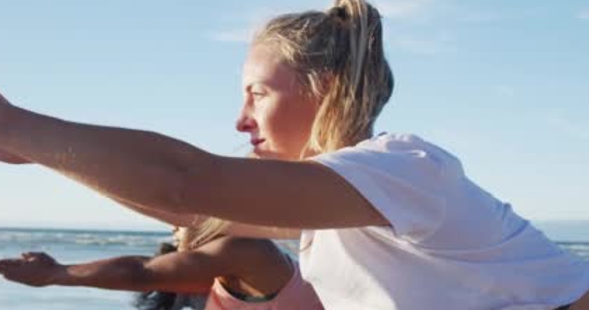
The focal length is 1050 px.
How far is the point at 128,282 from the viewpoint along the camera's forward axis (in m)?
3.25

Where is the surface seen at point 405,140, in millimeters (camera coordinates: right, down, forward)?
(207, -26, 1958)

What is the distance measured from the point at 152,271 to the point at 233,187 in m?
1.66

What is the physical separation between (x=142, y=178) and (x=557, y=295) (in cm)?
95

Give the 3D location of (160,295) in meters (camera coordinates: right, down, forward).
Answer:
(-0.45, 0.47, 3.51)

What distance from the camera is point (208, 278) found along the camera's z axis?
3.30 metres

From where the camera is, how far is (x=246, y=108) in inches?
108

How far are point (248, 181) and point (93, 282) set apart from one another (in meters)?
1.66

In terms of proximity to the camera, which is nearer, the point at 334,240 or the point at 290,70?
the point at 334,240

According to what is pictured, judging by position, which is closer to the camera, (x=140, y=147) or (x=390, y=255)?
(x=140, y=147)

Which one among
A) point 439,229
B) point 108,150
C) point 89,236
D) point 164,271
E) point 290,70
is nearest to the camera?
point 108,150

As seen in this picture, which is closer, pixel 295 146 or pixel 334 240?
pixel 334 240

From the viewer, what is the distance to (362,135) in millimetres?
2415

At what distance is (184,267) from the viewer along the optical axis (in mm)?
3282

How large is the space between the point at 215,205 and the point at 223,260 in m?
1.58

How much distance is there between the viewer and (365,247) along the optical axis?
80.2 inches

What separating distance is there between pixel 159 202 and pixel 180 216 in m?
1.59

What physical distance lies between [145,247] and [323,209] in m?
25.9

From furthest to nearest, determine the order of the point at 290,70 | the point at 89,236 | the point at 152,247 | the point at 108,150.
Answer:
1. the point at 89,236
2. the point at 152,247
3. the point at 290,70
4. the point at 108,150

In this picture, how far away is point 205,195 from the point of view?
5.51 ft

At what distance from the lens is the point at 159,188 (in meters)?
1.64

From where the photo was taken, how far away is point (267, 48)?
267cm

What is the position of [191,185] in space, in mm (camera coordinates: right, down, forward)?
(-164, 49, 1666)
